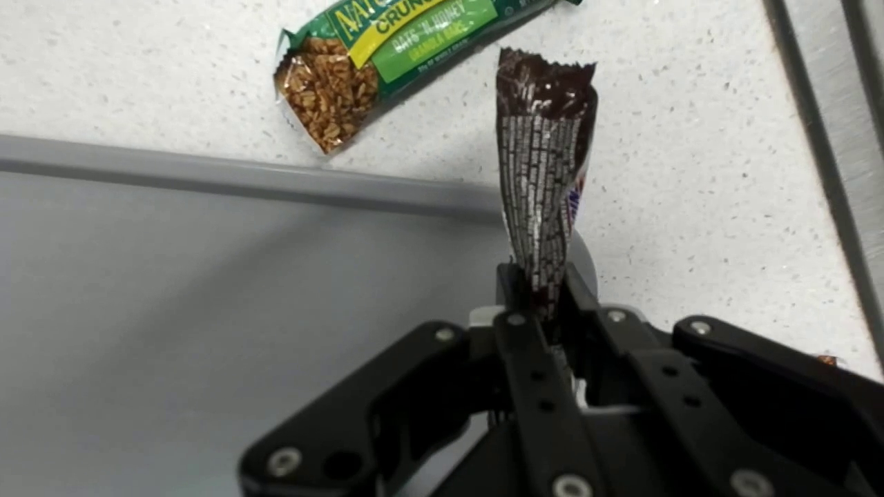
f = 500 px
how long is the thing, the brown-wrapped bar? Approximately 73 millimeters
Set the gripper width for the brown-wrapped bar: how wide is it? Approximately 23 millimeters
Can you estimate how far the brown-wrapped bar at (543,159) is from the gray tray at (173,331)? Approximately 230 millimeters
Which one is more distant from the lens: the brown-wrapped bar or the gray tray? The gray tray
